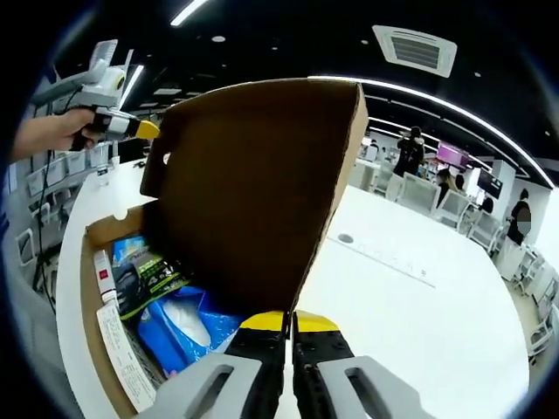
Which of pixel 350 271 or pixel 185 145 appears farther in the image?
pixel 350 271

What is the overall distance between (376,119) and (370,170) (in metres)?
3.78

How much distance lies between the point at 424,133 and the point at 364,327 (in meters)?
6.65

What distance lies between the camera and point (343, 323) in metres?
0.22

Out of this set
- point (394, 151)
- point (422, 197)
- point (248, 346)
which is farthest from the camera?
point (394, 151)

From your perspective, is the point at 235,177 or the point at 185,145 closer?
the point at 235,177

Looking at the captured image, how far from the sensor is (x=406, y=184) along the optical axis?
1678mm

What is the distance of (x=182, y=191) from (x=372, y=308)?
0.32 metres

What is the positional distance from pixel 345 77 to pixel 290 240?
4.27 meters

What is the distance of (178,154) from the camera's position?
0.732ft

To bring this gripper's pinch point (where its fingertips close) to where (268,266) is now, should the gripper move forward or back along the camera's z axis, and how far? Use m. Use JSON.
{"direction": "forward", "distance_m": 0.019}

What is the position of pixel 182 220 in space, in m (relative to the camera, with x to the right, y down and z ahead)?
(-0.135, -0.005, 0.212)

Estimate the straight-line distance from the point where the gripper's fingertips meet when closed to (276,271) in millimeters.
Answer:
31

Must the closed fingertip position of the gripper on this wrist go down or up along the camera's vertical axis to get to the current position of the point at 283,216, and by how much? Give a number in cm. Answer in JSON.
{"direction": "up", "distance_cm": 6.1}

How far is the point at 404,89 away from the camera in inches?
94.20

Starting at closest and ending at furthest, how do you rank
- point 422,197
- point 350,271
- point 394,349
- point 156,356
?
point 156,356 → point 394,349 → point 350,271 → point 422,197

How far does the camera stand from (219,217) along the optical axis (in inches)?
6.80

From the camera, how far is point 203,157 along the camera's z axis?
189 mm

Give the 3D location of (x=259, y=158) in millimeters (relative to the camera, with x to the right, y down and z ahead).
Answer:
(-23, -54, 145)

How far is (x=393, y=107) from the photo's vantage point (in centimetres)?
403.8

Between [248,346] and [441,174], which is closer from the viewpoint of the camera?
[248,346]

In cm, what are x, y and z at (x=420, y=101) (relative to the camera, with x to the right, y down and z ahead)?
(333.1, -307.4, 294.6)

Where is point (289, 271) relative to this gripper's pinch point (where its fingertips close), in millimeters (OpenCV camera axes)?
(-10, -20, 9)

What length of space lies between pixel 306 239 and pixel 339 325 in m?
0.16

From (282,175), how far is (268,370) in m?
0.12

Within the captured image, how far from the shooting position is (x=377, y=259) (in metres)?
0.36

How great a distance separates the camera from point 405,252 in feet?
1.32
